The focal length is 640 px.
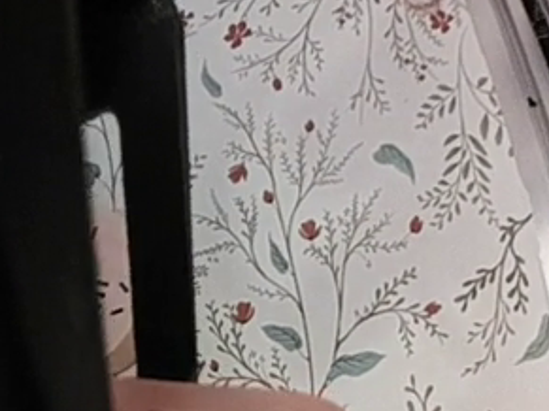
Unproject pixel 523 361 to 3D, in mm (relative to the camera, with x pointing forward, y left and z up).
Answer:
(287, -120, -72)

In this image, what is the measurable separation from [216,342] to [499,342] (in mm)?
148

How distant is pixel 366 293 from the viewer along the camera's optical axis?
324 millimetres

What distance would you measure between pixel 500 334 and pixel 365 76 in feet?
0.532

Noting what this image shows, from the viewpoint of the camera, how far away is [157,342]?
0.344 feet

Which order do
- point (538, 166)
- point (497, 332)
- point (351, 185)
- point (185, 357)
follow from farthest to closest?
1. point (351, 185)
2. point (538, 166)
3. point (497, 332)
4. point (185, 357)

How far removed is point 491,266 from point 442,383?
6.1 cm

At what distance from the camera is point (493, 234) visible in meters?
0.312

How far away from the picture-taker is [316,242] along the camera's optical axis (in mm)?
342

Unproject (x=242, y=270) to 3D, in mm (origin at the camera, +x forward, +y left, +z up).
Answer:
(350, 17, -35)

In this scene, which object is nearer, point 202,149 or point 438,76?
point 438,76

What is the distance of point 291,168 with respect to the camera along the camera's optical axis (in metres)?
0.361

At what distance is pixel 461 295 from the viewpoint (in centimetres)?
30.8

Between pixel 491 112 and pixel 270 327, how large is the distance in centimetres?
16.4

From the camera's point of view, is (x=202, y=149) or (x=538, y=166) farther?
(x=202, y=149)

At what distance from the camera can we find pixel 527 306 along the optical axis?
295 mm

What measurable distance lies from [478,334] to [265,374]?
110mm

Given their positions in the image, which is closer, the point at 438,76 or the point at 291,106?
the point at 438,76

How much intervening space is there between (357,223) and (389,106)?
6.9cm

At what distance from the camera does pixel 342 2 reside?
388mm

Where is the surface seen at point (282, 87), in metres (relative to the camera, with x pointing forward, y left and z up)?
(0.381, -0.005, 0.070)

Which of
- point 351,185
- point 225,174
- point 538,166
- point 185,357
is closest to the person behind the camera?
point 185,357

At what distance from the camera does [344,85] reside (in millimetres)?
368
